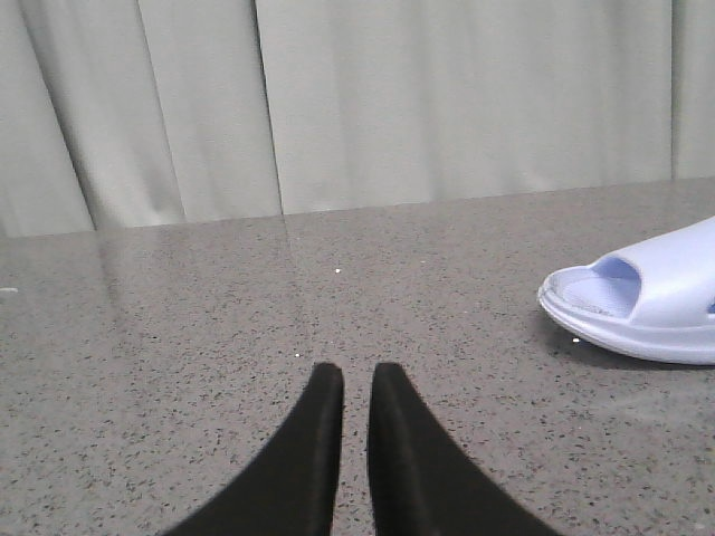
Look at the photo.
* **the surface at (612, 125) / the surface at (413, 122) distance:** 21.1 centimeters
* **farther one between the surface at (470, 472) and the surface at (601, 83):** The surface at (601, 83)
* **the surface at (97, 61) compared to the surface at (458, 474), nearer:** The surface at (458, 474)
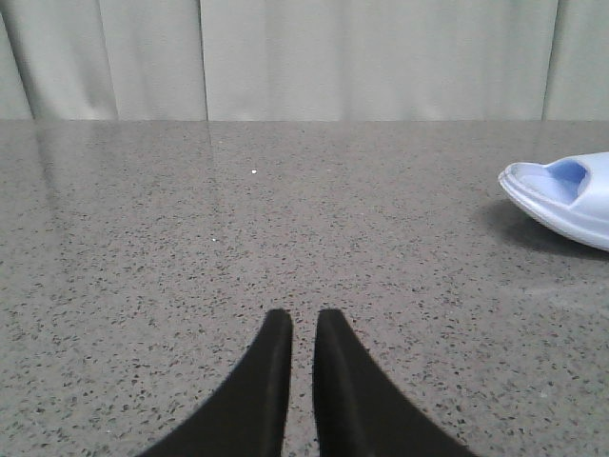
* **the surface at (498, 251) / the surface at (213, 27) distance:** 42.2 centimeters
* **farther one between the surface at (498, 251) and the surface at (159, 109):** The surface at (159, 109)
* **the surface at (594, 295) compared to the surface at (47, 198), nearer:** The surface at (594, 295)
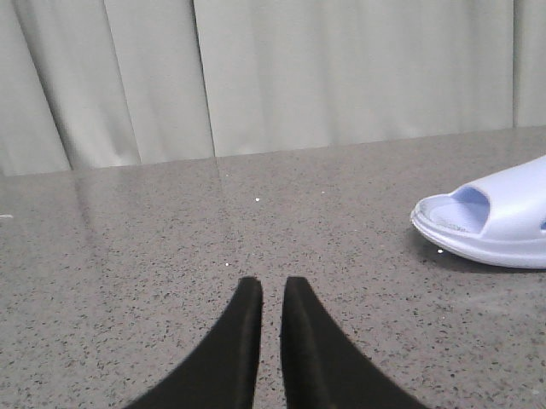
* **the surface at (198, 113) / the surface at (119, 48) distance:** 13.4 centimeters
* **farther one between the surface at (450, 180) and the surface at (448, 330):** The surface at (450, 180)
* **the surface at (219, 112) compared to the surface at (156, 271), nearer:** The surface at (156, 271)
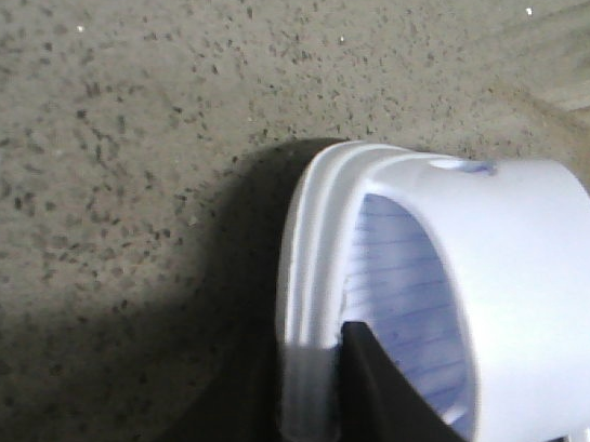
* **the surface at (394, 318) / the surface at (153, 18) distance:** 10.0 centimeters
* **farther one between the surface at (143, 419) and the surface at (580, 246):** The surface at (580, 246)
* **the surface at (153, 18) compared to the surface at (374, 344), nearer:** The surface at (374, 344)
